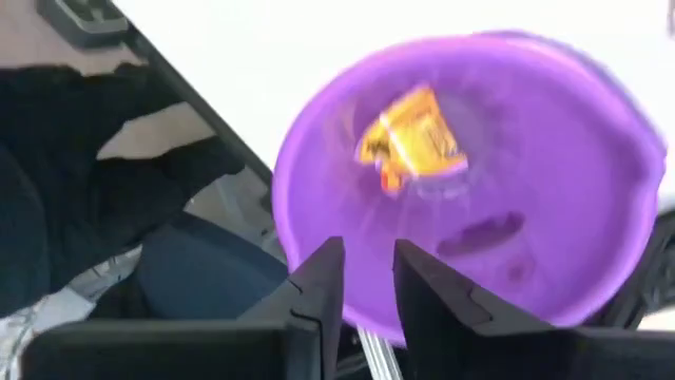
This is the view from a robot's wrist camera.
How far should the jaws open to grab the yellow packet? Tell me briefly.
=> Around 6.6 cm, I'd say.
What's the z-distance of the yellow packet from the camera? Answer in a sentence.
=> Its depth is about 27.2 cm.
